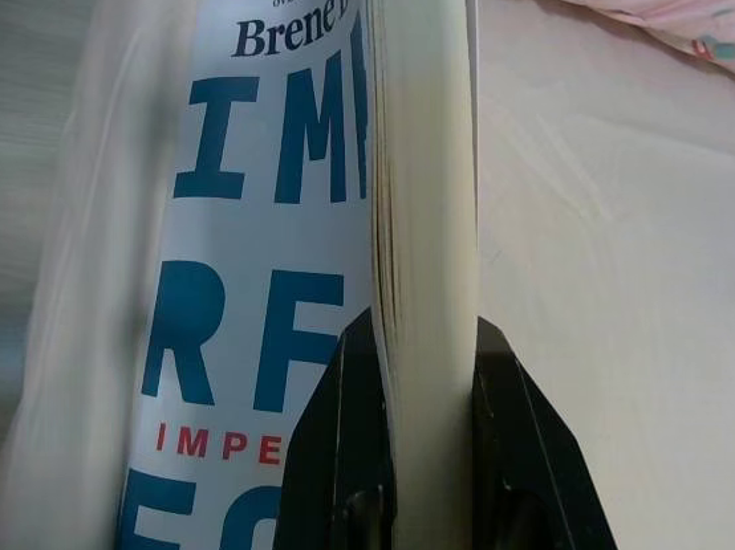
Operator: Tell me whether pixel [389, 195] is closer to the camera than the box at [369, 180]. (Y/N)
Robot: No box in view
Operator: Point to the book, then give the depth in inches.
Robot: [299, 275], 5.9in
